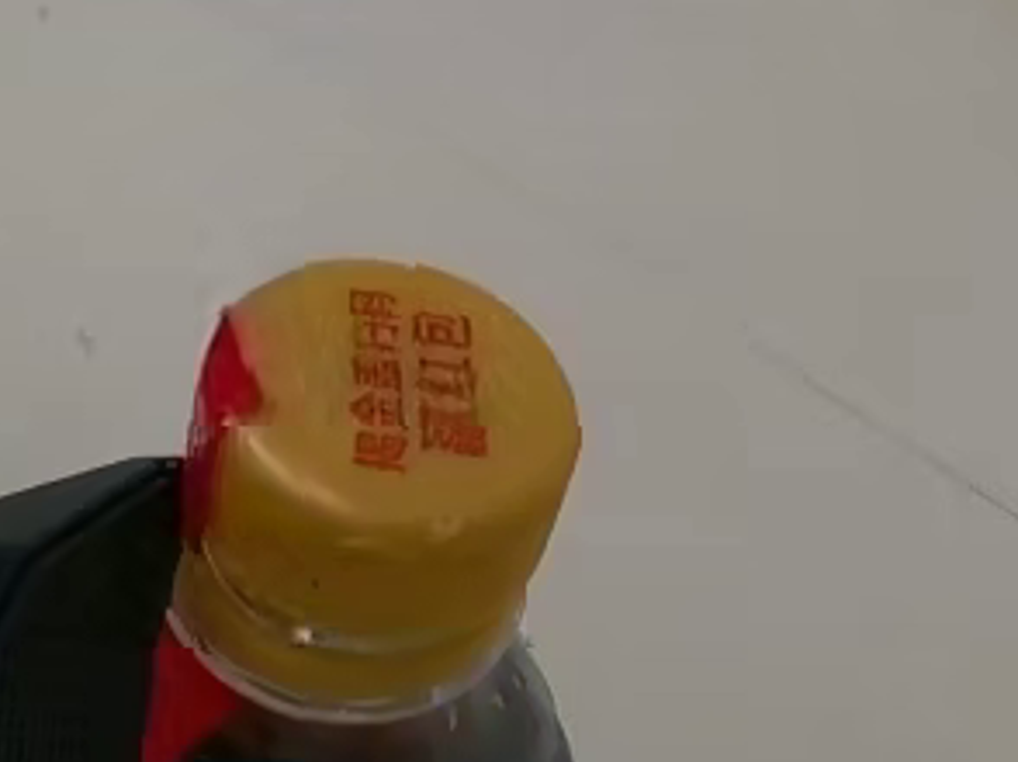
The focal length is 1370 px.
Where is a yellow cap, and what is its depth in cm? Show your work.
Location: (382, 441)
Edge pixels: (353, 700), (407, 267)
Size in pixels = sqrt((407 - 353)^2 + (700 - 267)^2) = 436 px
Real size ≈ 3.3 cm
Depth = focal length * real size / size in pixels = 1370 * 3.3 / 436 = 10.4 cm
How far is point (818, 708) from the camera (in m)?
0.261
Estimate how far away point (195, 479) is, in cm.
10.0
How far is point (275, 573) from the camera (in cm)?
9.7
